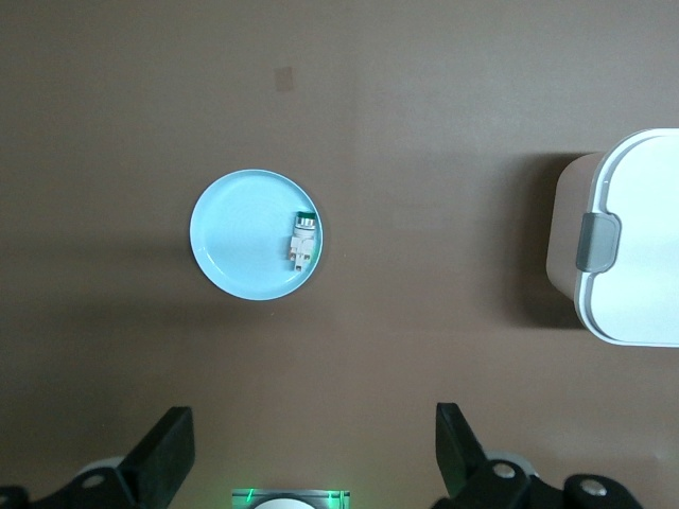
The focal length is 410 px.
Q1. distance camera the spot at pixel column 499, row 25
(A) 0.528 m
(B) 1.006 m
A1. (A)

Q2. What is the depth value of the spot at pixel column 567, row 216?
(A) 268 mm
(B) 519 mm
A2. (B)

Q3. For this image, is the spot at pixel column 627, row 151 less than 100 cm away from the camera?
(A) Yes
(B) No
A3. (A)

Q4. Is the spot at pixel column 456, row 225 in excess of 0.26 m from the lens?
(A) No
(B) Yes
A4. (B)

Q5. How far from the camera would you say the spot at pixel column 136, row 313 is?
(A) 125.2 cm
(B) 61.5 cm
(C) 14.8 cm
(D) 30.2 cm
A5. (B)

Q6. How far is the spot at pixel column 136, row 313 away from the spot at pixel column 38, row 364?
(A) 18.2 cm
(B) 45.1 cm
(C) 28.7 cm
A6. (A)

